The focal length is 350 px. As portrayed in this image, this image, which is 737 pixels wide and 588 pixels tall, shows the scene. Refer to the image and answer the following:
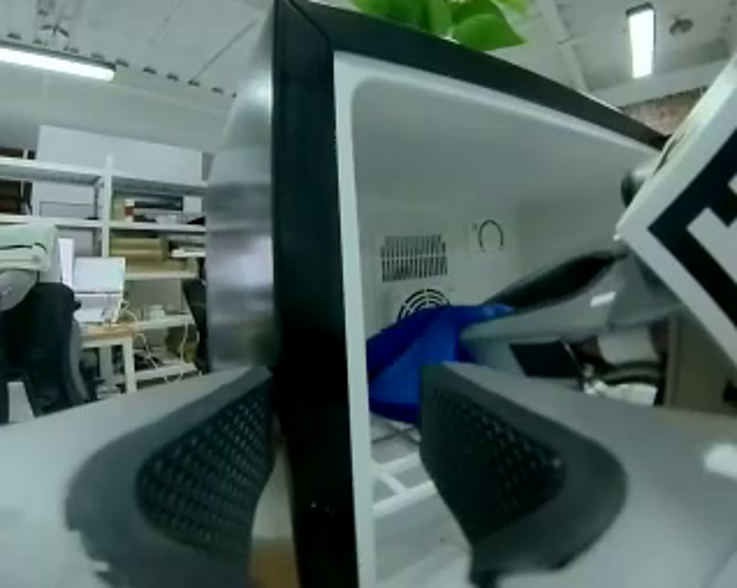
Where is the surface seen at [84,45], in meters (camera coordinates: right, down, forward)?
(-2.413, -1.930, 1.881)

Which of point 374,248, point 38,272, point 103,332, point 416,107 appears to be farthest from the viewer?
point 103,332

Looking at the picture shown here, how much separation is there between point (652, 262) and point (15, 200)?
443.9 centimetres

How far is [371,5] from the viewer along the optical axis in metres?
0.256

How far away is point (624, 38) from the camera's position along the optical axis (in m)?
2.160

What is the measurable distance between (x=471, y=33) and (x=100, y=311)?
99.30 inches

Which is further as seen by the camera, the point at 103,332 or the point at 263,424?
the point at 103,332

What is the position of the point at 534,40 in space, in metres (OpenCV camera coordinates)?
(1.486, -2.056, 2.322)

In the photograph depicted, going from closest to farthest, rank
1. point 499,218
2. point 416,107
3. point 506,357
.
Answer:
point 416,107 < point 506,357 < point 499,218

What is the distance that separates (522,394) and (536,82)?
17.1 cm

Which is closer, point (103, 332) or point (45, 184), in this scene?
point (103, 332)

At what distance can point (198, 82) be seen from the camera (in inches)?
110.90

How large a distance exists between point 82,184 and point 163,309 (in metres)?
1.415

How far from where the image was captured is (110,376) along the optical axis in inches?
93.14

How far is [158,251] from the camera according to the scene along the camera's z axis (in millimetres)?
2817

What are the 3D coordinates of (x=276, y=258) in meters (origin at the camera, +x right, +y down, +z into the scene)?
(-0.026, -0.010, 0.100)

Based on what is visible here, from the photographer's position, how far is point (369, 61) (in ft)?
0.362

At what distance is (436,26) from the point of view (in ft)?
0.812

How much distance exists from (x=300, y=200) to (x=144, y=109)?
3981mm

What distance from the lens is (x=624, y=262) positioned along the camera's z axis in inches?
5.40

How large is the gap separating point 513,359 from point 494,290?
290 mm

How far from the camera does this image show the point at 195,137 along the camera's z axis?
3.367 m

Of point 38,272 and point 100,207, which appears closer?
point 38,272
